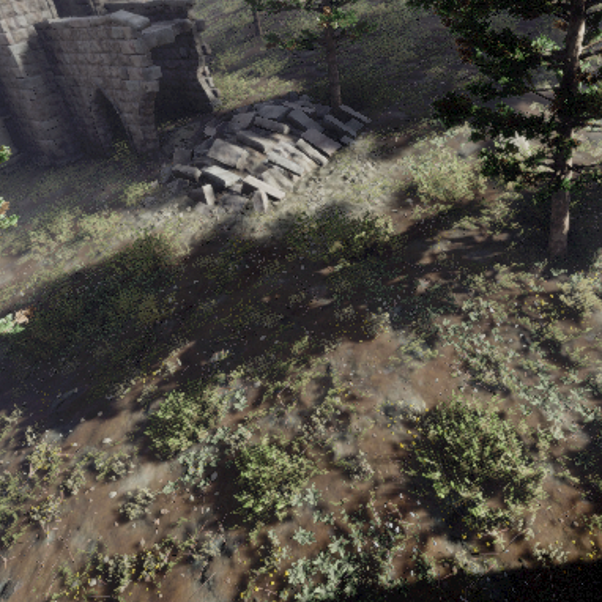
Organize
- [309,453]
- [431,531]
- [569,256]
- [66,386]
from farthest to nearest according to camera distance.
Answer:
[66,386] > [569,256] > [309,453] > [431,531]

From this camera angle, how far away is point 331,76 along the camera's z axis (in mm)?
15743

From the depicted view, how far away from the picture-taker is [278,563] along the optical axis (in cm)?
766

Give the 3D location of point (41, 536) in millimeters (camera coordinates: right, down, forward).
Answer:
(-4225, 3710, 8834)

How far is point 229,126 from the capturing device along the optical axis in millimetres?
16183

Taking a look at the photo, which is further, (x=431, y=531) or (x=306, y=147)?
(x=306, y=147)

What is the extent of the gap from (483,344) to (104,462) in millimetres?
7035

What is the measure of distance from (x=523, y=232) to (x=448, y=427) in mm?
5134

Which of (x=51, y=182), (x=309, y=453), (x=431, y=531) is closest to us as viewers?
(x=431, y=531)

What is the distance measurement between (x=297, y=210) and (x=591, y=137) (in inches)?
325

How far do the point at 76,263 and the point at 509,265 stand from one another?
11.4 m

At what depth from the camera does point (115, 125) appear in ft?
68.4

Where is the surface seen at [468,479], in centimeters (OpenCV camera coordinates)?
(243, 251, 796)

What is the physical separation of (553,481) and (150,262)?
1018cm

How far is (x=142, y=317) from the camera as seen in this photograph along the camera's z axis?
38.3 feet

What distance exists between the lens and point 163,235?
1368 cm

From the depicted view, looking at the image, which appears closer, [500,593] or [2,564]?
[500,593]

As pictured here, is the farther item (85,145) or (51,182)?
(85,145)

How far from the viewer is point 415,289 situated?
407 inches

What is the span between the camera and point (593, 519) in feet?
24.3

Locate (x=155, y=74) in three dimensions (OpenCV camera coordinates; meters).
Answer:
(-4.65, -7.21, 14.94)

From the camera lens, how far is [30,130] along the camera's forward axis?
1930cm

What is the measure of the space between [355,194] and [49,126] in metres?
13.1
